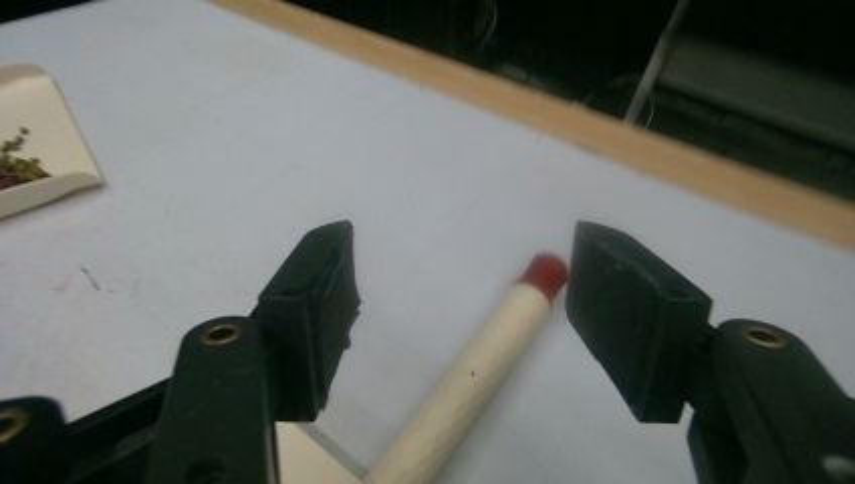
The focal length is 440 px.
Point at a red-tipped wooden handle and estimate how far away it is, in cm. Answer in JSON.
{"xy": [474, 380], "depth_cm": 19.1}
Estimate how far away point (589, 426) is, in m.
0.195
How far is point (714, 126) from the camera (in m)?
1.602
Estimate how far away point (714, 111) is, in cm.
157.0
